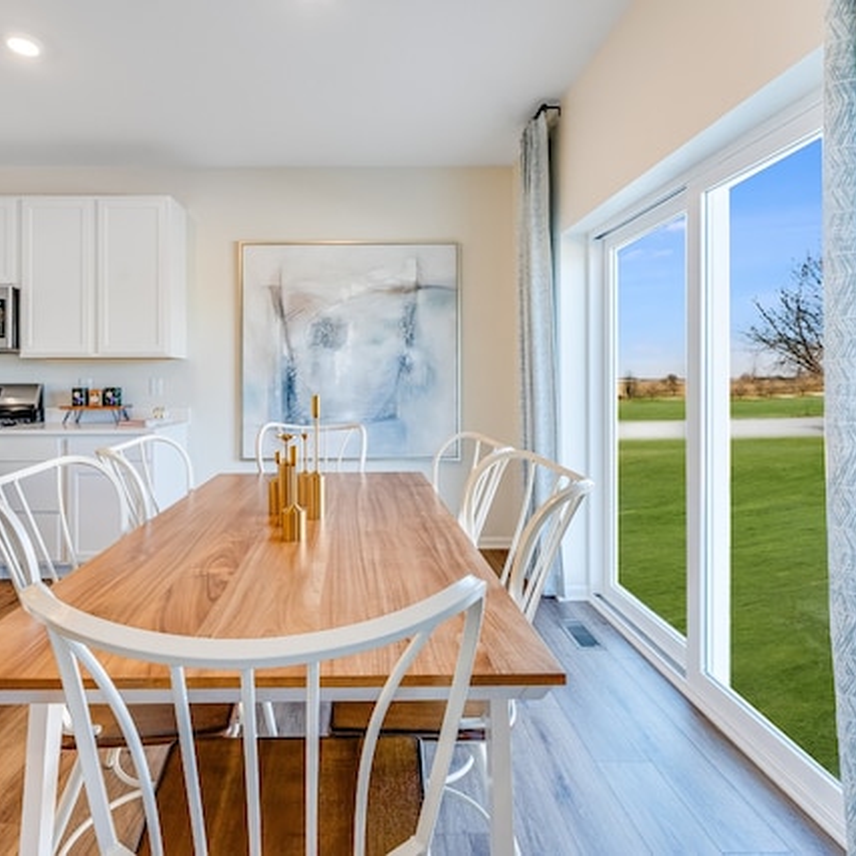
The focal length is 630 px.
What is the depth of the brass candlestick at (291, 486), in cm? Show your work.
Opposite edges: (294, 444), (293, 542)
Actual size ≈ 21.8 cm
Size in the image = √((294 - 293)² + (542 - 444)²) = 98 px
Distance from the camera = focal length × actual size / size in the image = 630 × 21.8 / 98 = 140.1 cm
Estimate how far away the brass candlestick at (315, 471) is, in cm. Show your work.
Opposite edges: (316, 394), (315, 520)
Actual size ≈ 32.5 cm
Size in the image = √((316 - 315)² + (520 - 394)²) = 126 px
Distance from the camera = focal length × actual size / size in the image = 630 × 32.5 / 126 = 162.5 cm
